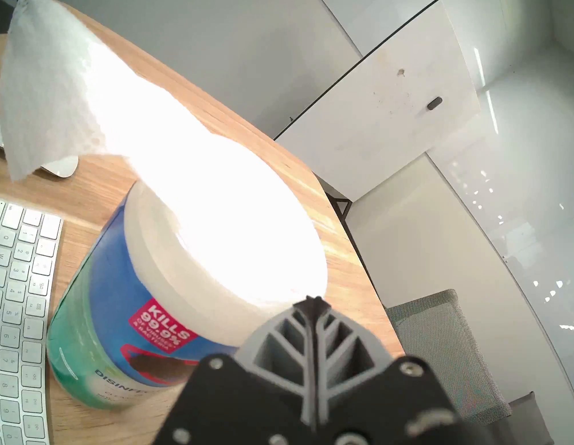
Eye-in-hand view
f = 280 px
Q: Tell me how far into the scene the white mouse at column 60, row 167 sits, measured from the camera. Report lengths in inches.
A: About 11.2 in
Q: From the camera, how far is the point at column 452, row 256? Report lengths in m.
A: About 2.283 m
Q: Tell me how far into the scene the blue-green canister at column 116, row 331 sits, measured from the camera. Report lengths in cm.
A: About 12.0 cm
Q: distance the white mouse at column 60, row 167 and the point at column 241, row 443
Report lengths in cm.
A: About 35.3 cm
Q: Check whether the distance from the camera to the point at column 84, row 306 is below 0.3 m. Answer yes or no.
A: Yes
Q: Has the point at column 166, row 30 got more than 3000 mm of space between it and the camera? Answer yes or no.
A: No
